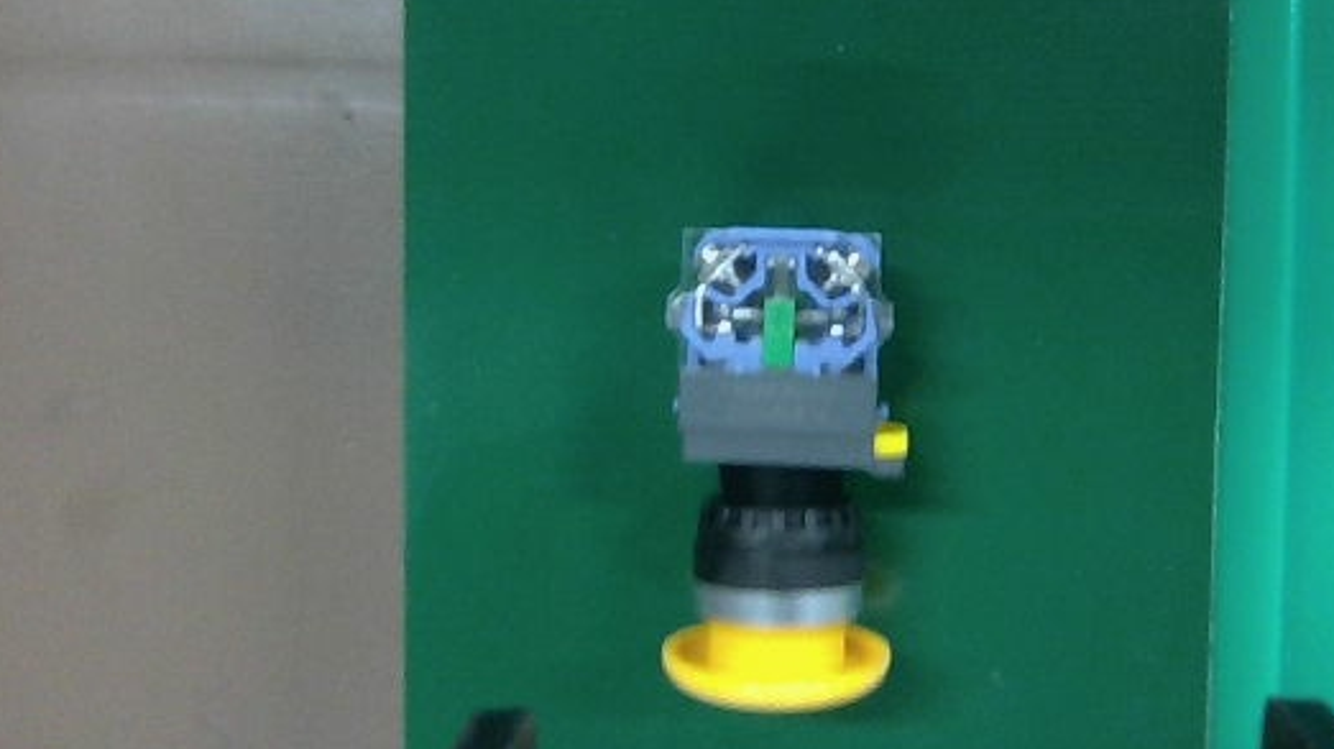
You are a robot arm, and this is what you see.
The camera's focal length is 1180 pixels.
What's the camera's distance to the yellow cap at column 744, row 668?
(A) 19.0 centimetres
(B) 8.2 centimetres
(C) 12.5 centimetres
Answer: (A) 19.0 centimetres
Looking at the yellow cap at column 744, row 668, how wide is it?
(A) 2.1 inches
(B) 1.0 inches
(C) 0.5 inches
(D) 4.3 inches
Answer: (C) 0.5 inches
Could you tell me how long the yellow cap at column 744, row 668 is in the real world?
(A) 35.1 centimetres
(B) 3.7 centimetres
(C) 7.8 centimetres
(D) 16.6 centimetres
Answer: (B) 3.7 centimetres
